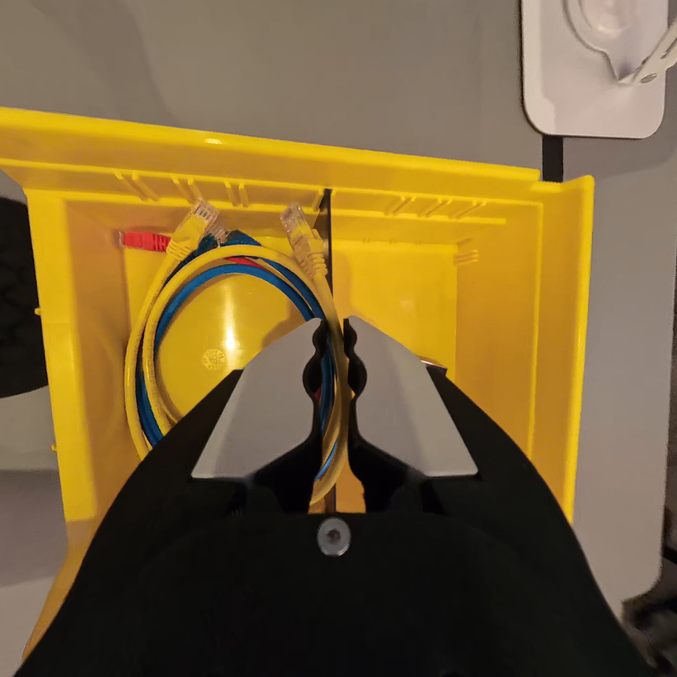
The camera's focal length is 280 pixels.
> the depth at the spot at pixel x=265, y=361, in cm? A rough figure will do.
approx. 10 cm
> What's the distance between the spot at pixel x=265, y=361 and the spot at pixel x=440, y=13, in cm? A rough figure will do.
approx. 32 cm
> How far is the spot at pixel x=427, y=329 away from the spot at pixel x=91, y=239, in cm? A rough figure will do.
approx. 24 cm
